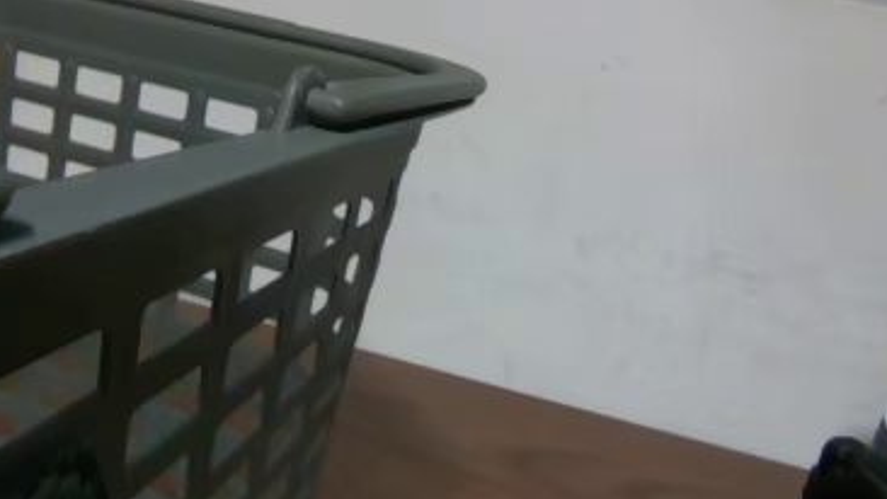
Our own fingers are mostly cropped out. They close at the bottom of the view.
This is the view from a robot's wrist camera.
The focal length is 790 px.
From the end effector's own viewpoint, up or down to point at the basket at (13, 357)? Up.
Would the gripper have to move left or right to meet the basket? Left.
